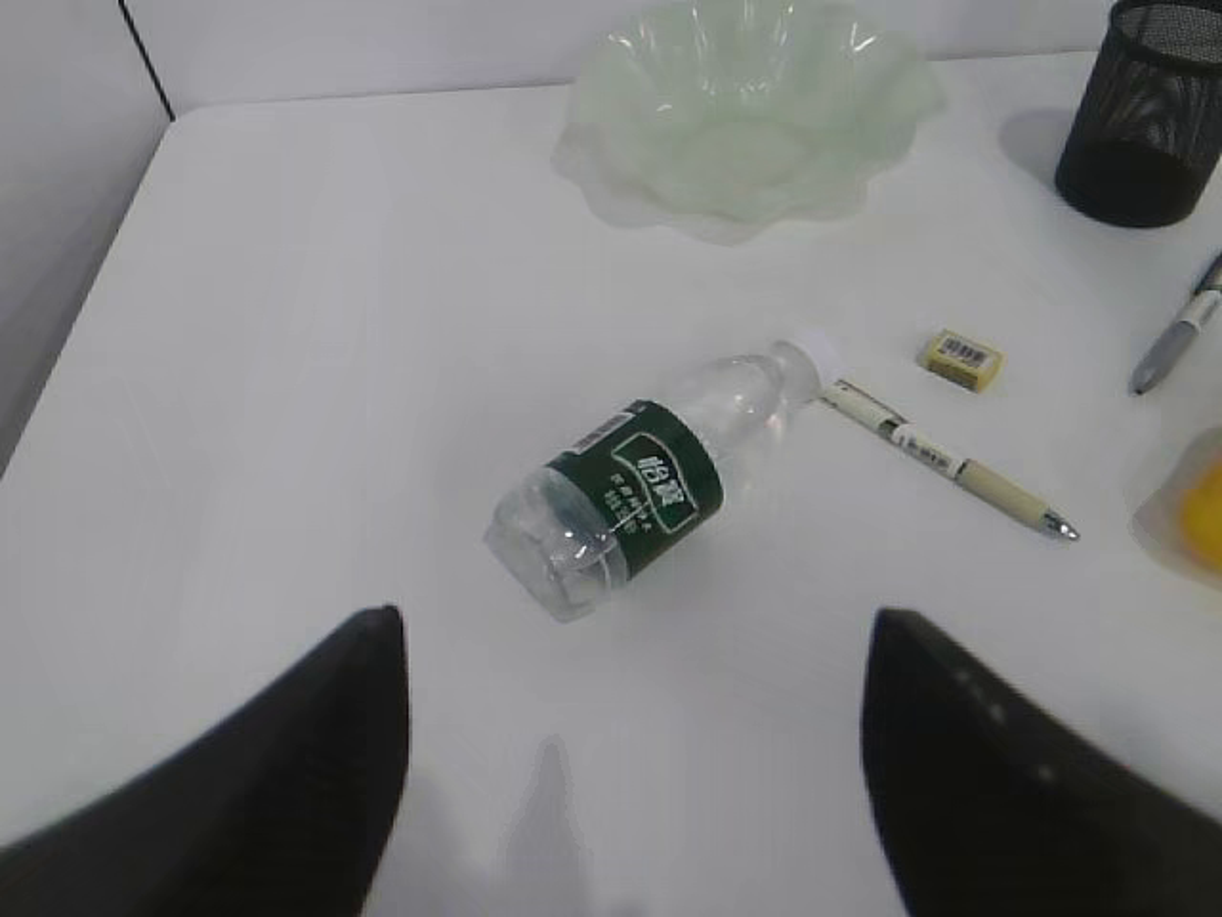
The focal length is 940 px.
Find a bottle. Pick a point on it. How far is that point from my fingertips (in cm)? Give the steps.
Where the fingertips would meet: at (632, 701), depth ≈ 12.0 cm
Bottle: at (634, 488), depth ≈ 36.7 cm
Forward = object depth - fingertip depth = 36.7 - 12.0 = 24.7 cm
Right of the fingertips ≈ 0.6 cm
Down from the fingertips ≈ -1.0 cm
Total distance = √(forward² + right² + down²) = √(24.7² + 0.6² + (-1.0)²) = 24.7 cm
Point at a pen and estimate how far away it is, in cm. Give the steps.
Position in the image: (982, 482)
Edge pixels: (829, 388), (1078, 540)
Size in pixels = √((1078 - 829)² + (540 - 388)²) = 292 px
Actual size ≈ 12.7 cm
Depth = focal length · actual size / size in pixels = 940 · 12.7 / 292 = 40.9 cm
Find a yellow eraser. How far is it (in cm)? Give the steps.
Position in the image: (951, 354)
Edge pixels: (952, 381), (972, 340)
Size in pixels = √((972 - 952)² + (381 - 340)²) = 46 px
Actual size ≈ 2.4 cm
Depth = focal length · actual size / size in pixels = 940 · 2.4 / 46 = 49.0 cm
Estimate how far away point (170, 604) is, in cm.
40.4
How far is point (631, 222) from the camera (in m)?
0.562
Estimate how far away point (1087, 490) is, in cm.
42.3
